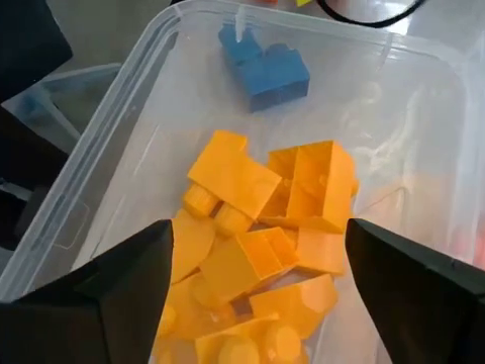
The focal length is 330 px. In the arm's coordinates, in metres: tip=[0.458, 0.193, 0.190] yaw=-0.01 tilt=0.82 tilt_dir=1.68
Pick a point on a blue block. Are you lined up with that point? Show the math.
Blue block: at (273, 75)
Spot straight below the gripper: (267, 292)
Error right in the picture ≈ 0.016 m
Error up in the picture ≈ 0.202 m
Picture right, in the arm's axes = (cos(yaw), sin(yaw)) = (cos(-0.01), sin(-0.01)) = (1.000, -0.010)
Picture up, in the arm's axes = (-sin(yaw), cos(yaw)) = (0.010, 1.000)
Move = error right × picture right + error up × picture up = 0.016 × (1.000, -0.010) + 0.202 × (0.010, 1.000) = (0.018, 0.202) m
Goal = tip + move = (0.458, 0.193) + (0.018, 0.202) = (0.476, 0.395) m
Length of the move = √(0.018² + 0.202²) = 0.203 m
Lined up (within 0.02 m)? 0.203 ≥ 0.02, so no
